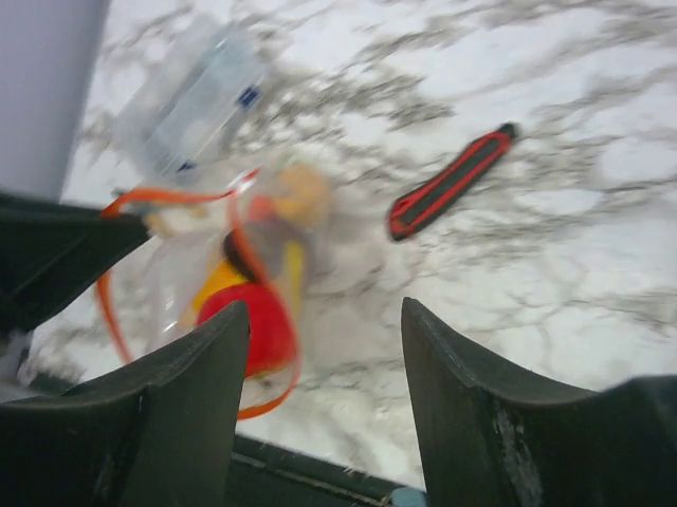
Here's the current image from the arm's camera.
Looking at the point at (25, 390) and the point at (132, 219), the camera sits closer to the point at (132, 219).
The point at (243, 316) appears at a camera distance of 135 mm.
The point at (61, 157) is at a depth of 656 mm.
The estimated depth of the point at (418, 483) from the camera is 393 mm.
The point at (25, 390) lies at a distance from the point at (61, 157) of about 357 mm.
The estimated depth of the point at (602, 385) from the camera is 355 mm.
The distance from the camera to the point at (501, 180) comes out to 408 mm.
